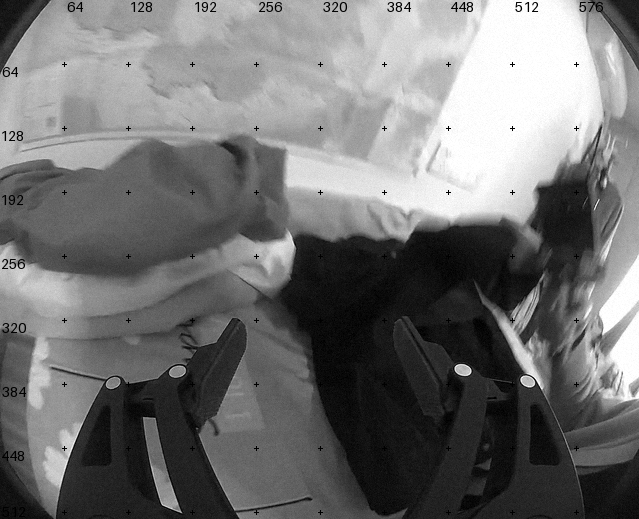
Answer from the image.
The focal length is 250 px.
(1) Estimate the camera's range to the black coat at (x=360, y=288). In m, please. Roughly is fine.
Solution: 0.33 metres
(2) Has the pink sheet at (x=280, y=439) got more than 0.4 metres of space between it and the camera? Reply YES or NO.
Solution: NO
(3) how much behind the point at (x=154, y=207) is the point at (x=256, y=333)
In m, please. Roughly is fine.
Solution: 0.13 metres
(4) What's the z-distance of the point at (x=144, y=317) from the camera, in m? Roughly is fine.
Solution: 0.22 metres
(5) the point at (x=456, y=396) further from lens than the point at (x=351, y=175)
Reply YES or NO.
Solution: NO
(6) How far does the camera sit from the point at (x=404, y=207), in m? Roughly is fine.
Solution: 0.62 metres
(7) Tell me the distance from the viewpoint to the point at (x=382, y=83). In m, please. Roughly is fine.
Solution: 0.37 metres
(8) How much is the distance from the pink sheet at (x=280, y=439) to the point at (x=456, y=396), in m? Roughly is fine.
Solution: 0.22 metres
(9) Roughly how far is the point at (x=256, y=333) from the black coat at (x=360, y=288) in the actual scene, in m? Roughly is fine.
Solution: 0.15 metres
